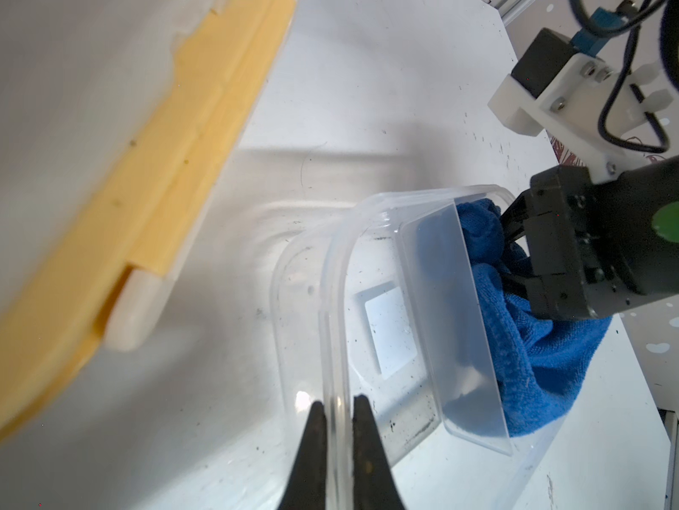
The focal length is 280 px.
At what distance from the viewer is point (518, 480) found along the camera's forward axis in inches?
8.96

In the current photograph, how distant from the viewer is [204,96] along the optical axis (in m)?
0.067

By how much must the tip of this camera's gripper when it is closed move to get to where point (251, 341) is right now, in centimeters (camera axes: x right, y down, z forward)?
(-4.0, -1.0, 4.1)

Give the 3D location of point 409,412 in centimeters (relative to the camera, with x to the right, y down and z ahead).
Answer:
(4.3, 8.9, 17.6)

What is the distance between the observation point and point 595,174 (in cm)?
15.3

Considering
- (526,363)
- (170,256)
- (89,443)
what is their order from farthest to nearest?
(526,363), (89,443), (170,256)

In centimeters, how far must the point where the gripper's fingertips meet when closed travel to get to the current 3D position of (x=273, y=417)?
5.4

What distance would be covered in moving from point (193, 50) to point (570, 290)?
0.159 metres

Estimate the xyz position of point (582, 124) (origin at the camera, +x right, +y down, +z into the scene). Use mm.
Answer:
(133, -67, 158)

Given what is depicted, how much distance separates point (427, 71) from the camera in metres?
0.295

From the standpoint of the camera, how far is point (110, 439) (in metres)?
0.102

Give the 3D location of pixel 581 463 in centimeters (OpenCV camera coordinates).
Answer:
(23.9, 19.3, 29.2)

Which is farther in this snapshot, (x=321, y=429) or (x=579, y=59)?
(x=579, y=59)

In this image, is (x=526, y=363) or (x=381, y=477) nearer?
(x=381, y=477)

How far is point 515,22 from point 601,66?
521mm

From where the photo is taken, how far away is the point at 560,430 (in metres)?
0.283

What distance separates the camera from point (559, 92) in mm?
157

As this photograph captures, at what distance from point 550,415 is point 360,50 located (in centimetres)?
26.9

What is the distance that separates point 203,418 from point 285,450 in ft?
0.137

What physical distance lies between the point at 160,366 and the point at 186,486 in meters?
0.044

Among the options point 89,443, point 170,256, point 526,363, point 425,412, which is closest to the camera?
point 170,256

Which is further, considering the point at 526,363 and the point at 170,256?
the point at 526,363

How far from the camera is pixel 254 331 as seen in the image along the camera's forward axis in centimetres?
13.9

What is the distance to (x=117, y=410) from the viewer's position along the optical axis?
0.104 m

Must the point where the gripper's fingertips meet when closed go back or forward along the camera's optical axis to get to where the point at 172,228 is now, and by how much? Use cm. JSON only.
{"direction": "back", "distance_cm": 3.4}

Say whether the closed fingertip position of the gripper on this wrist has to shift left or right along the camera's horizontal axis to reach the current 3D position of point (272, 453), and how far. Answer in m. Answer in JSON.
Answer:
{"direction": "left", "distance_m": 0.029}

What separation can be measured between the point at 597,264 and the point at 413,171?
5.57 inches
